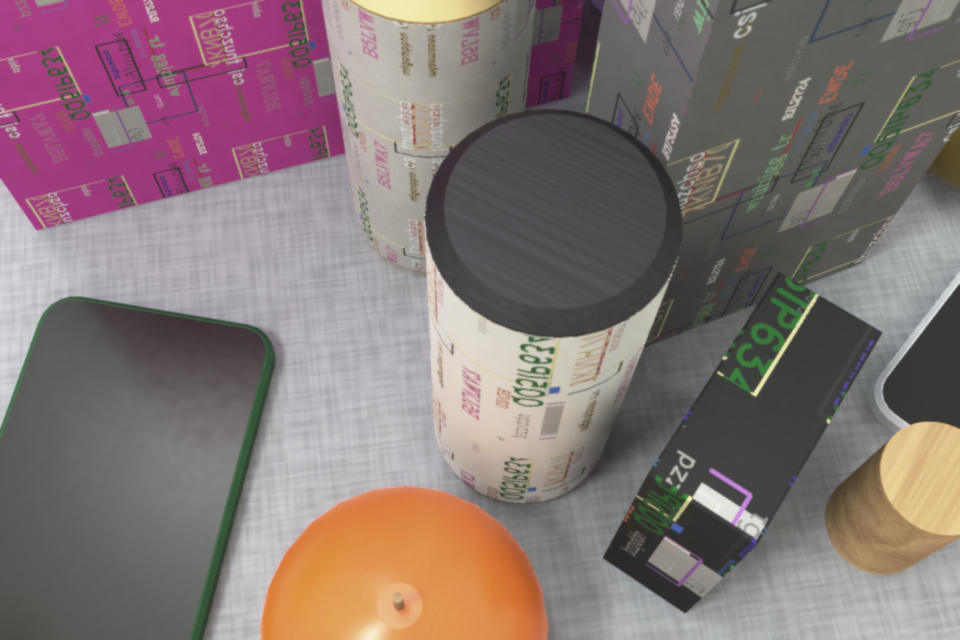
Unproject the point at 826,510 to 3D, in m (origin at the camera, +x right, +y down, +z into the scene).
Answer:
(0.104, 0.057, 0.346)

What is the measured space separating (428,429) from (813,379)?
128 mm

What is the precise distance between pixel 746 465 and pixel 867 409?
11.7cm

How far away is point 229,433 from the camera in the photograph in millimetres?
344

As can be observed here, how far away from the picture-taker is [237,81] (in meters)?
0.342

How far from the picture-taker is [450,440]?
0.321 m

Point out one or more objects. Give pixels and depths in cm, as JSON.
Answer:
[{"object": "cylinder", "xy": [899, 501], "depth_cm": 29.8}, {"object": "box", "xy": [741, 444], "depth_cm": 26.2}]

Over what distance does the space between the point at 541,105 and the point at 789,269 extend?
0.106m

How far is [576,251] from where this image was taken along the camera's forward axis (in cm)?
23.0

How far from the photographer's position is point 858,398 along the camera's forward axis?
36.2cm

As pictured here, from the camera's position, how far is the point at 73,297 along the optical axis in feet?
1.188

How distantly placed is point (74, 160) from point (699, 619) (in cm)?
23.1

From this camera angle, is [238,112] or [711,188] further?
[238,112]

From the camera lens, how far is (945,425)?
1.005 ft

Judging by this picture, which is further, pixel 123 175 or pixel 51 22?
pixel 123 175

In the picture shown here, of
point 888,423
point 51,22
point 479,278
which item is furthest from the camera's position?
point 888,423

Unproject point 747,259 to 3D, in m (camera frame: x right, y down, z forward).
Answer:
(0.077, -0.017, 0.332)

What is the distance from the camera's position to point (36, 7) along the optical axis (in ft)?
0.956
